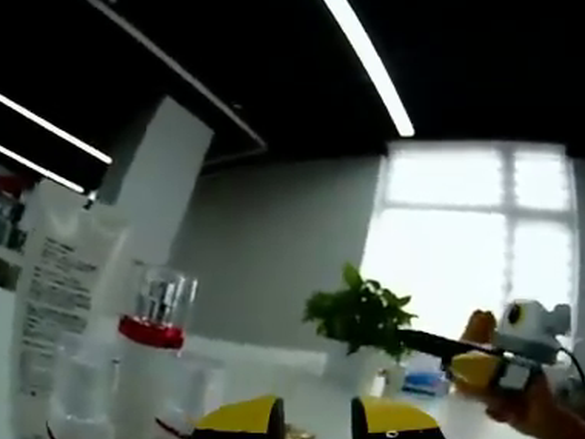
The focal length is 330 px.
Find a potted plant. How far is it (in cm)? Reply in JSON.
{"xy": [361, 315], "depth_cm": 98.0}
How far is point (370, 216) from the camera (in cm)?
278.1
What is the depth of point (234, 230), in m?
3.424
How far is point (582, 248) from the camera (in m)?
1.812
